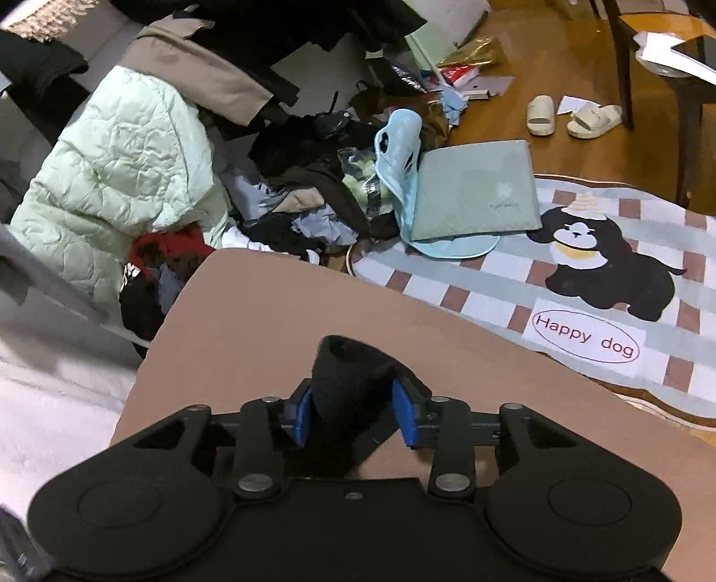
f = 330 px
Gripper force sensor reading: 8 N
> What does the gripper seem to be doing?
Picking up or handling black cloth
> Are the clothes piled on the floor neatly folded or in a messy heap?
In a messy heap
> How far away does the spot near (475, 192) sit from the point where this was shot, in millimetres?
That's 912 millimetres.
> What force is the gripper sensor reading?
8 N
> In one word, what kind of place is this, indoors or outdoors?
Indoors
